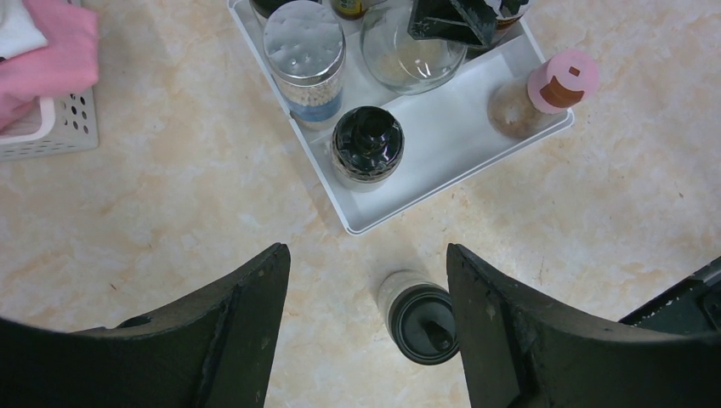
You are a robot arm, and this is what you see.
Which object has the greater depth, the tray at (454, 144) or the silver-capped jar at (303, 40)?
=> I think the tray.
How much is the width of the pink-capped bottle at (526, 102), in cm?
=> Looks like 4.6cm.
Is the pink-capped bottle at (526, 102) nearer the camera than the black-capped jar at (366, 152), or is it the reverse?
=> It looks like the black-capped jar is nearer.
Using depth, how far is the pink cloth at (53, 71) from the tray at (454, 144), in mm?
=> 373mm
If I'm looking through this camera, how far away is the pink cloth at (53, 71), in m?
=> 0.290m or so.
